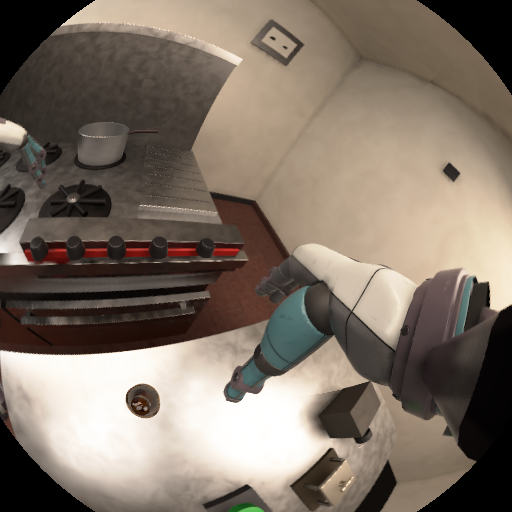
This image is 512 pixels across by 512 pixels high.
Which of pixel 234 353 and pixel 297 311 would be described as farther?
pixel 234 353

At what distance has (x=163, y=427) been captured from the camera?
0.758 feet

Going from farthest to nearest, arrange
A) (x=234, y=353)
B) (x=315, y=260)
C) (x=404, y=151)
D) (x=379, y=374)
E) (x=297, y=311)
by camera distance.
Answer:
(x=404, y=151) → (x=234, y=353) → (x=315, y=260) → (x=297, y=311) → (x=379, y=374)

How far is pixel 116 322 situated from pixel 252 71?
235.7 centimetres

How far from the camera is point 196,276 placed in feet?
2.06

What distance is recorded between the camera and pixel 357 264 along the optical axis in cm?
8.4

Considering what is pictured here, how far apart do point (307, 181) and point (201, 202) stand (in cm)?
181.5

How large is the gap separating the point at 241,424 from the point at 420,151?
227.7 cm

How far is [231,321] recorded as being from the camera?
1445 mm

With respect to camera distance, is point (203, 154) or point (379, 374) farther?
point (203, 154)

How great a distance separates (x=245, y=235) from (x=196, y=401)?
2.10 meters

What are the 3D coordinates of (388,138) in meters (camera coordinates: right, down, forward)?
(1.387, -1.230, 1.264)

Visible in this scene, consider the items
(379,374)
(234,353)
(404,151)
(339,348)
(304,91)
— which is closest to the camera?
(379,374)

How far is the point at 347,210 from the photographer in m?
1.76

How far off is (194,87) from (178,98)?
0.375ft

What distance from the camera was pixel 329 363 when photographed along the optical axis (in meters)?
0.58

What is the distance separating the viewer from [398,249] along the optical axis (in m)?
1.34

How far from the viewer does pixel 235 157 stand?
2.15 meters

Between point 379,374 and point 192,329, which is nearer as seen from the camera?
point 379,374

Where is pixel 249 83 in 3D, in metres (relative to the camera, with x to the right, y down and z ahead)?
(-0.071, -1.872, 1.345)

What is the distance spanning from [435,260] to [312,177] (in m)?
1.70

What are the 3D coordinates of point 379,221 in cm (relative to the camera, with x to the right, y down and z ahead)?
(121.6, -34.0, 148.6)

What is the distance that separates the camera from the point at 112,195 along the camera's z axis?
521 millimetres
